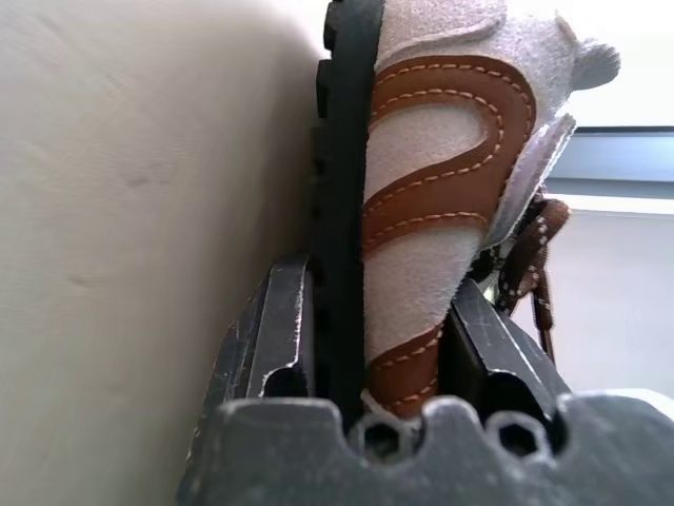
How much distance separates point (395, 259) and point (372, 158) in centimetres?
1.9

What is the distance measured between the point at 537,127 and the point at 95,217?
0.258 ft

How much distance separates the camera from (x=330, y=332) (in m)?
0.078

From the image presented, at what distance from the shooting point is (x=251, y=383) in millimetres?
59

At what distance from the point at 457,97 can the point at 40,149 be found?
0.221ft

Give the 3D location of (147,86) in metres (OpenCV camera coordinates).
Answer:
(-0.035, -0.032, 0.079)

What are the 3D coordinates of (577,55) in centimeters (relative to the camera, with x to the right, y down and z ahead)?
(4.4, -3.5, 7.4)

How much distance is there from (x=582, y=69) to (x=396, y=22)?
1.38 inches

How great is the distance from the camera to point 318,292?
0.259 feet

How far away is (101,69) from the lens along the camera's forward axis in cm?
7.1

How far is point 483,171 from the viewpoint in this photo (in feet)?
0.228

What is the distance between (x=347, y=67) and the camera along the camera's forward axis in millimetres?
83

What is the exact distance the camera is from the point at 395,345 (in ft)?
0.230

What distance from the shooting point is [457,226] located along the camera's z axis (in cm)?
6.8

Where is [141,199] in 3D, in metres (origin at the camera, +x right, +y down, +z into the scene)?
(-0.036, -0.010, 0.079)

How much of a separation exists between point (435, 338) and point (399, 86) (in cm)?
4.4

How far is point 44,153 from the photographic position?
6.4cm
